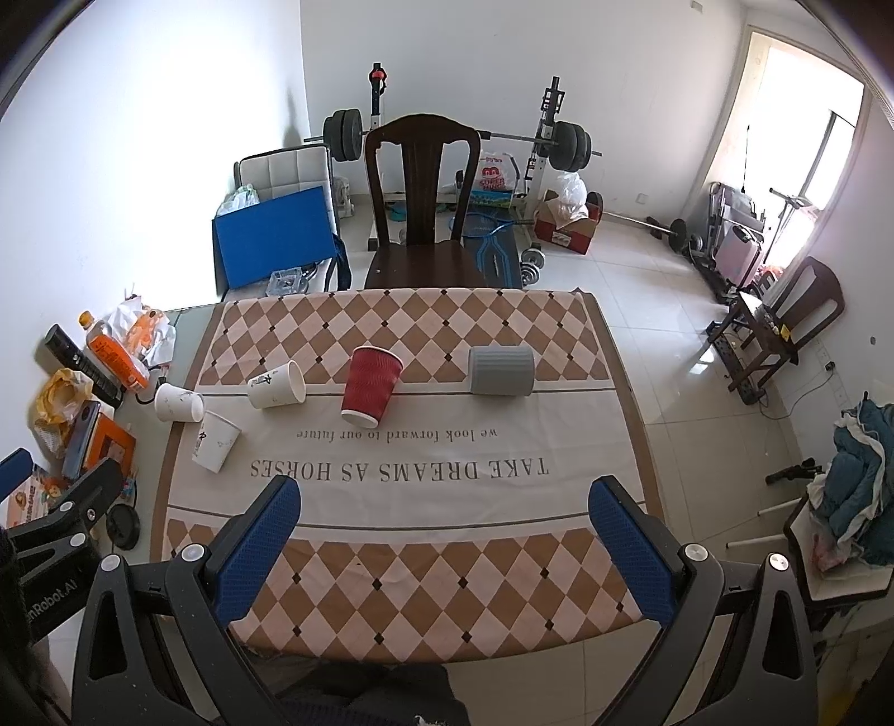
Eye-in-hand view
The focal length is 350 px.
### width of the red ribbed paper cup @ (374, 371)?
Roughly 7.3 cm.

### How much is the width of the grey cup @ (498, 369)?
The grey cup @ (498, 369): about 10.6 cm.

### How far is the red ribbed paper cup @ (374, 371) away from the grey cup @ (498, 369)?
Roughly 19.5 cm.

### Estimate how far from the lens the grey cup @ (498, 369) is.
Approximately 54.3 cm.

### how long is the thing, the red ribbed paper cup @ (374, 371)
Estimated 12.5 cm.

